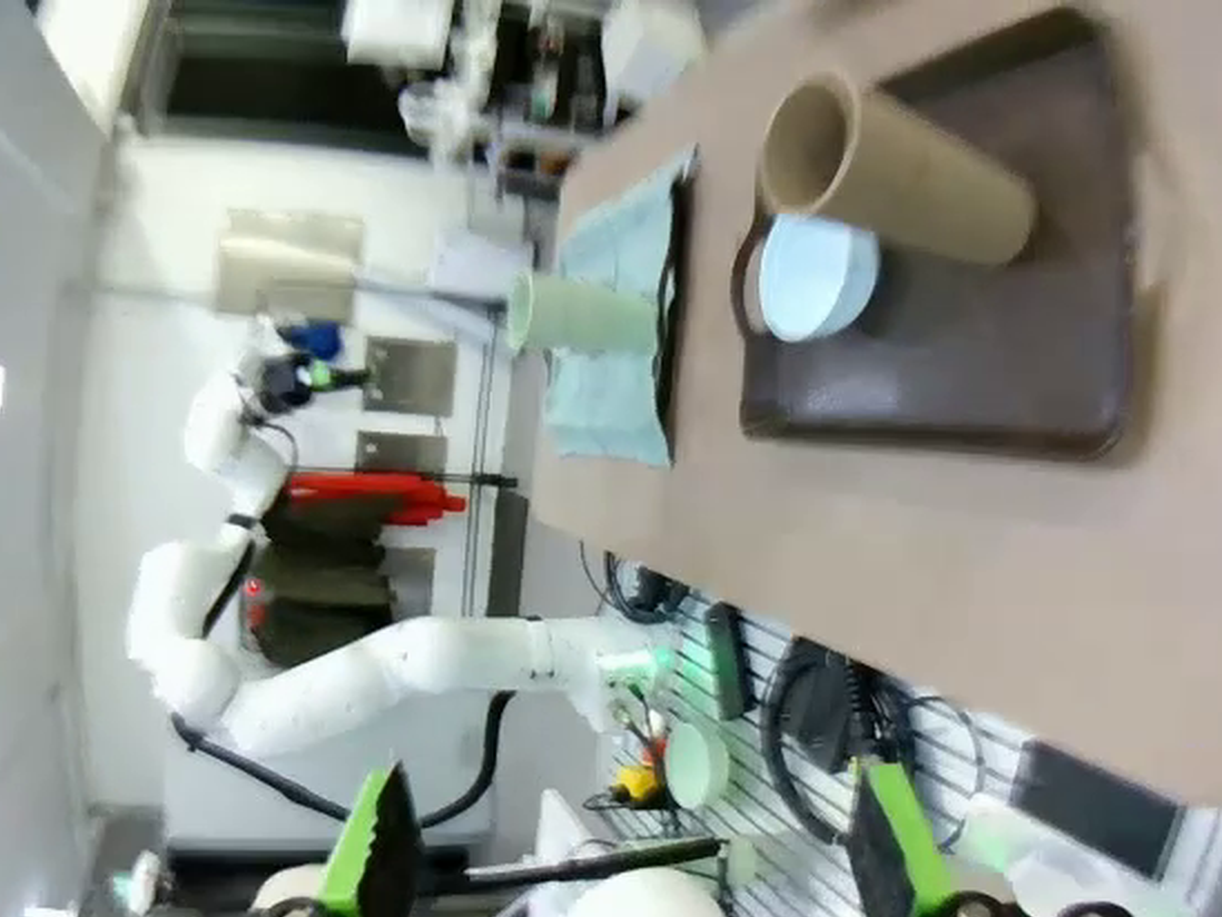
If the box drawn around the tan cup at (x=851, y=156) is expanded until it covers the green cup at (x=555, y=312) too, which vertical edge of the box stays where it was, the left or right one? right
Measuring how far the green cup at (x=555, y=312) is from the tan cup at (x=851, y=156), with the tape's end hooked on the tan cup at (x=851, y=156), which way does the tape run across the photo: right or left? left
